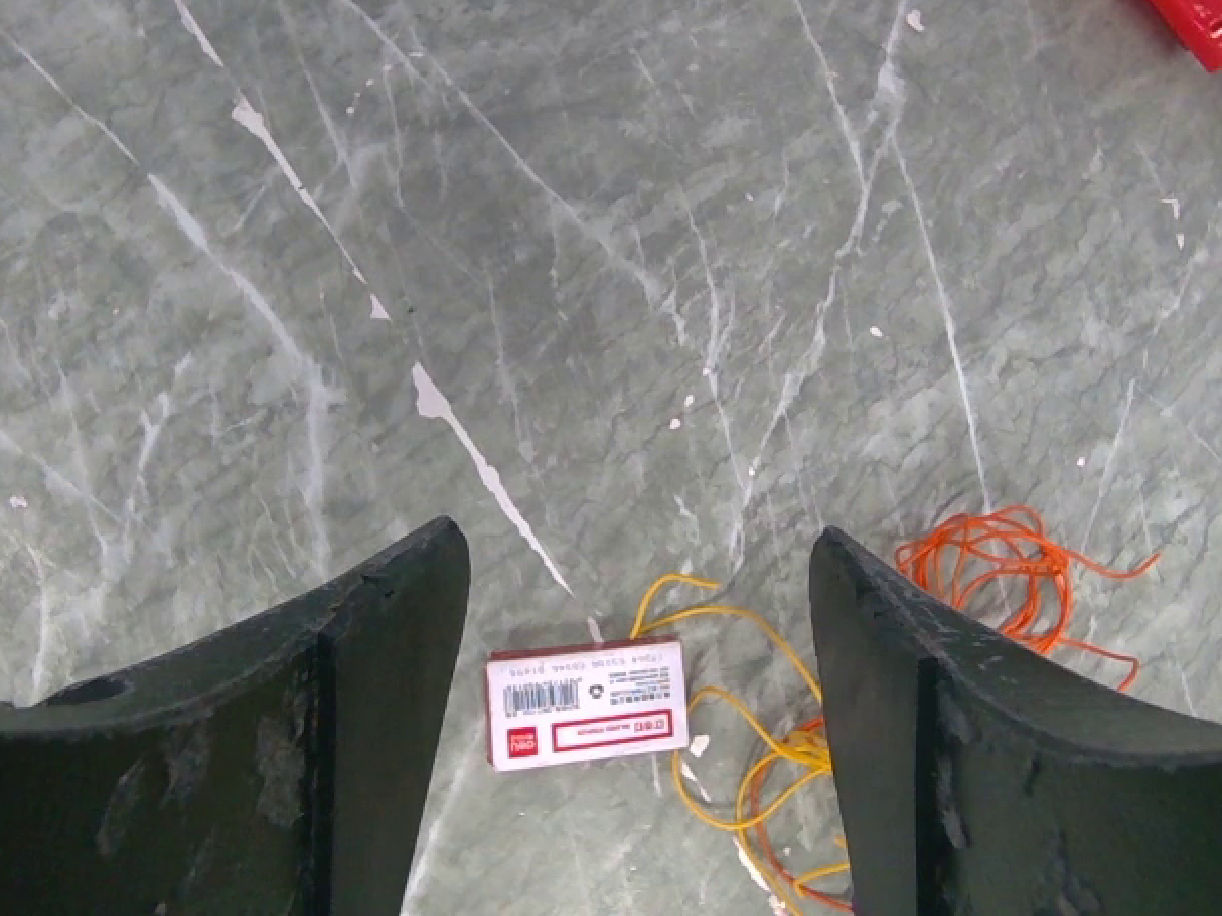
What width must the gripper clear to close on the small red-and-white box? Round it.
0.04 m
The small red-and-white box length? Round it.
0.07 m
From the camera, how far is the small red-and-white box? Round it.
0.30 m
